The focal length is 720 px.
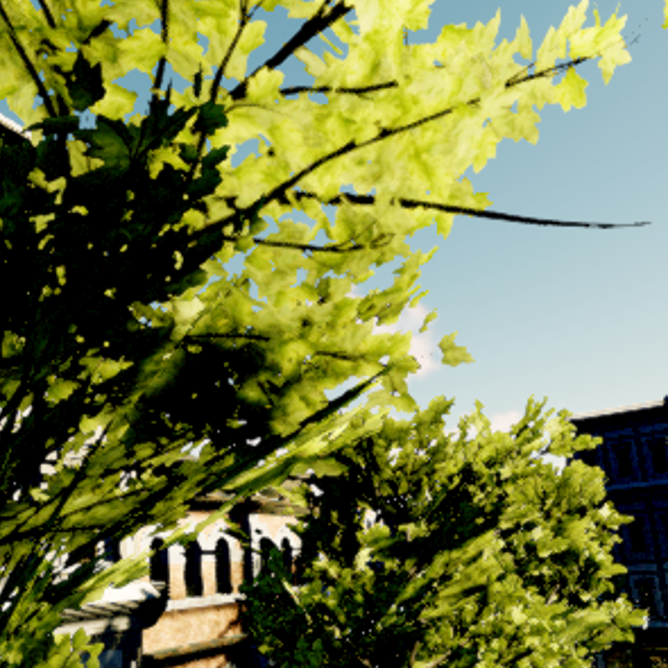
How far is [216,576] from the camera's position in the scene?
14.1 meters

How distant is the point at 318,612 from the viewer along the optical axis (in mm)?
10060

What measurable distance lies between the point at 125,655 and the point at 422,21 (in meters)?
10.8

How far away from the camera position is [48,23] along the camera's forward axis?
2411 mm

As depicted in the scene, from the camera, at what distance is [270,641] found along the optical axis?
9844mm

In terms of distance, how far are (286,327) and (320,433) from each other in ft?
2.22

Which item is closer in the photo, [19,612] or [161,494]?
[19,612]

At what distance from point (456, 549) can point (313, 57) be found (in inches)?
365

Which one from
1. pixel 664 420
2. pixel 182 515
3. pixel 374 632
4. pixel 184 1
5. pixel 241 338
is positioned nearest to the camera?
pixel 184 1

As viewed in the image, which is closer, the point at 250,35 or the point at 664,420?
the point at 250,35

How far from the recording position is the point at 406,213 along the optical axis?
2.99m

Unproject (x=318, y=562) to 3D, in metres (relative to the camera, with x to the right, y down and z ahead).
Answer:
(-0.28, 3.93, 11.89)

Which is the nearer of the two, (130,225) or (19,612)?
(19,612)

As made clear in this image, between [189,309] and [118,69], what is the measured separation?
0.96 metres

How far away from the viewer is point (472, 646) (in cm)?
1086

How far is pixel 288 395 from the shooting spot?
11.7 ft

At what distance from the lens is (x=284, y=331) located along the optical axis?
330 cm

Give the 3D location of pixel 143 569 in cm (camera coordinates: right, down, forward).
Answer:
(-61, 75, 219)

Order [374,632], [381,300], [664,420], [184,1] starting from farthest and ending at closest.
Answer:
[664,420]
[374,632]
[381,300]
[184,1]

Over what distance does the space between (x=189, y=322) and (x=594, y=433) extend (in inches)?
1492

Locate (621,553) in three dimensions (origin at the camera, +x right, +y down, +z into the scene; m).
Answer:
(14.39, 11.24, 36.10)

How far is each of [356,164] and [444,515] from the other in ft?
28.0

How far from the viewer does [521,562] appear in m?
16.2
